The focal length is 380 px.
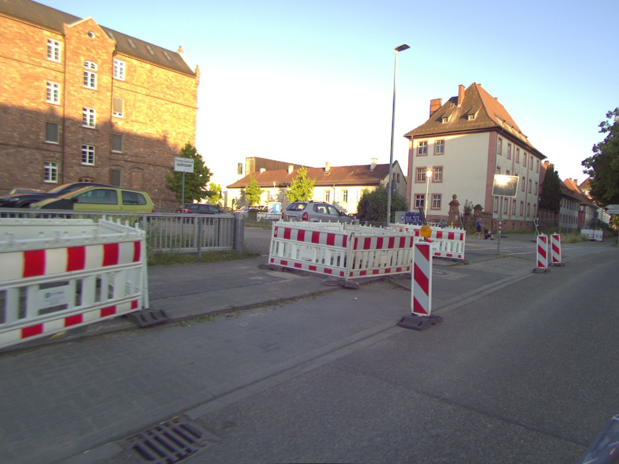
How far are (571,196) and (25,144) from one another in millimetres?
91094

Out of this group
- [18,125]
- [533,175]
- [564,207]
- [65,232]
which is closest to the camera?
[65,232]

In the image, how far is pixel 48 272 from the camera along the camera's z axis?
3856 mm

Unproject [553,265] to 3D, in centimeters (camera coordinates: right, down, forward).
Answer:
(904, 120, 1408)

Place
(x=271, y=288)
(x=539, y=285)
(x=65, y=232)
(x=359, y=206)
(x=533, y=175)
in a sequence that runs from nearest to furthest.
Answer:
(x=65, y=232)
(x=271, y=288)
(x=539, y=285)
(x=359, y=206)
(x=533, y=175)

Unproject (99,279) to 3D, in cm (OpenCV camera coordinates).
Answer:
(-354, 77, 655)

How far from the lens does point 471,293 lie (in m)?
8.02

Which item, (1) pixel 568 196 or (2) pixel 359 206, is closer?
(2) pixel 359 206

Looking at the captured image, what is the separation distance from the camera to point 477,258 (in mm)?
14417

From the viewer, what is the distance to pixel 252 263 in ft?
32.0

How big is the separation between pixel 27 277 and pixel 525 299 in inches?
322

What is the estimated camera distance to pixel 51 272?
12.8 feet

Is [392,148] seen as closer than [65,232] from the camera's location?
No

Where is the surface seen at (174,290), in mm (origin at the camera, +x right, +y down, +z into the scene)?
(-2275, 945, 6543)

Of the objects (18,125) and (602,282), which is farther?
(18,125)

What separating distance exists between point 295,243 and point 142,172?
41546 millimetres

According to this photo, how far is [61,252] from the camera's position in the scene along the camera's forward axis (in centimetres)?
395

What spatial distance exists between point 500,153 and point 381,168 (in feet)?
54.1

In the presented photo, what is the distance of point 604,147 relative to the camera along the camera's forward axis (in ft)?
117

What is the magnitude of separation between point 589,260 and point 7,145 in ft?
149

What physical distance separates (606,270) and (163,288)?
557 inches

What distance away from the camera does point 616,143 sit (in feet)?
110

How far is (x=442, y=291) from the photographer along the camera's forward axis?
26.3 feet
